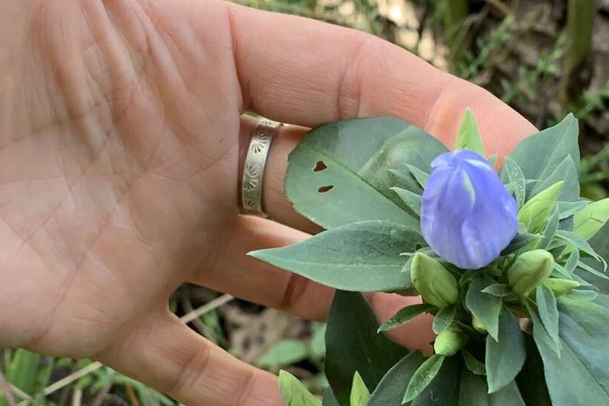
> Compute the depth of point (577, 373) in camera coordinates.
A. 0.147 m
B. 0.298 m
B.
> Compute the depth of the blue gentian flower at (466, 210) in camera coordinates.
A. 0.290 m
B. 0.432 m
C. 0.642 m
A.
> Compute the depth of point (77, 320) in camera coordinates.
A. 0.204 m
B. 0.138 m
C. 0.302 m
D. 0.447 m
D.
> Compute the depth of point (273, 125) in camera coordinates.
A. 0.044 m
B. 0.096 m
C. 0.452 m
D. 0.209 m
C.
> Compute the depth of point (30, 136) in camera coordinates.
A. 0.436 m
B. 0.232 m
A.
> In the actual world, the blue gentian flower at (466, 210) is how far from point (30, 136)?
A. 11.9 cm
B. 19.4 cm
B.
